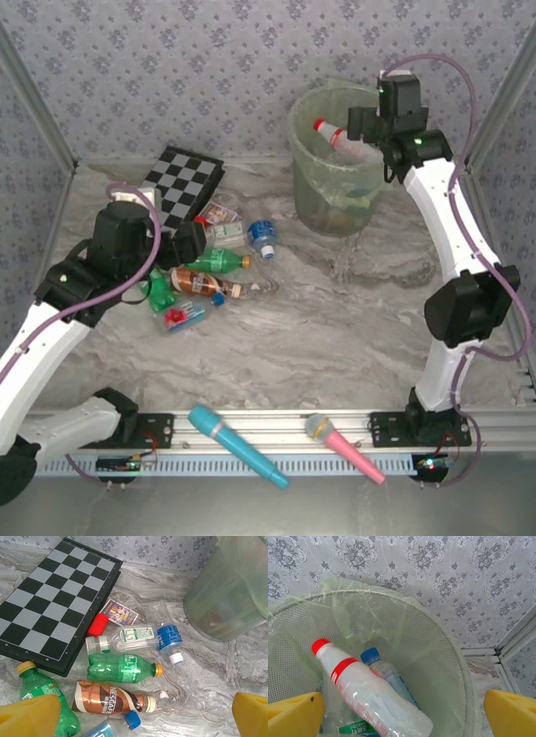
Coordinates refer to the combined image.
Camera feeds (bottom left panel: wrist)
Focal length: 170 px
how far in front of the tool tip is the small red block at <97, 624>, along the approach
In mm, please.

Approx. 312 mm

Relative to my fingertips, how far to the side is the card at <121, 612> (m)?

Left 0.063 m

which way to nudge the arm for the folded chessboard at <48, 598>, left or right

Left

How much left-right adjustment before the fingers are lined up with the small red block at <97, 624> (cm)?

Left 11.1 cm

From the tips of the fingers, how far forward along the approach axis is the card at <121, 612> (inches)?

Approx. 14.5 in

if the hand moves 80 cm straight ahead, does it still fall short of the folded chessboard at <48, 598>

No

